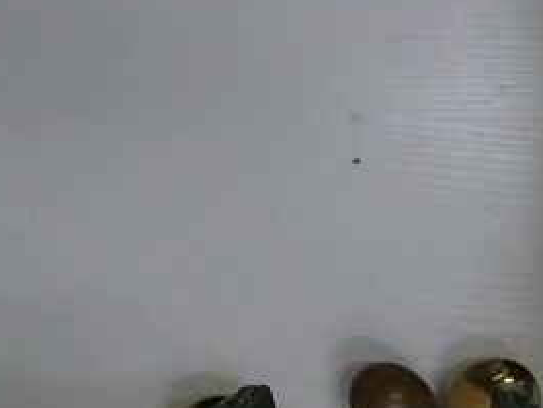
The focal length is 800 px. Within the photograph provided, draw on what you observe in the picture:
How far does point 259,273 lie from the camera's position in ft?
1.063

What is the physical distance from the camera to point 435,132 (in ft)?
1.063

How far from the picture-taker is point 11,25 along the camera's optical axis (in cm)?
33.0

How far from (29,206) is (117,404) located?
84mm

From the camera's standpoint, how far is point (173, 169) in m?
0.326

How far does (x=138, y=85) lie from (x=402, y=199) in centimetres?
11.1

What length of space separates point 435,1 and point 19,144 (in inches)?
6.69

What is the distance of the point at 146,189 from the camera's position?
326 mm

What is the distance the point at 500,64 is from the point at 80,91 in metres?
0.164

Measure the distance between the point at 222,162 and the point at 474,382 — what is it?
0.431 feet

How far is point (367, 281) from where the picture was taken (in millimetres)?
323

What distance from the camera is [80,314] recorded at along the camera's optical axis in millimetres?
326

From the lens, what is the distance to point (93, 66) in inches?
12.94

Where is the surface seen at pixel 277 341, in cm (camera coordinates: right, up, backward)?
(0.3, -5.5, -32.3)

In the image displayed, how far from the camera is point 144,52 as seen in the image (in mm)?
328

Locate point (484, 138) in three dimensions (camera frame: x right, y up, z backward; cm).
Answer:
(8.6, 2.7, -32.4)

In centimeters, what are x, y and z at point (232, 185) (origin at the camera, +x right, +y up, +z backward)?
(-1.4, 0.7, -32.5)
